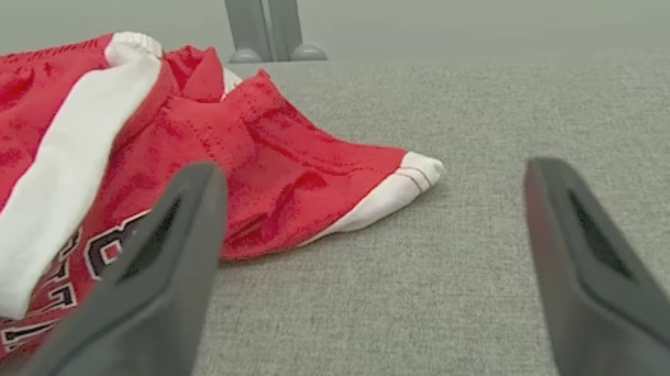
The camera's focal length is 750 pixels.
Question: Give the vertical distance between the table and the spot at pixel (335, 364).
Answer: 0.0 cm

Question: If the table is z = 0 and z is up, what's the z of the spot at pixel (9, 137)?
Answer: 8.0 cm

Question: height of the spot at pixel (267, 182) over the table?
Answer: 3.1 cm

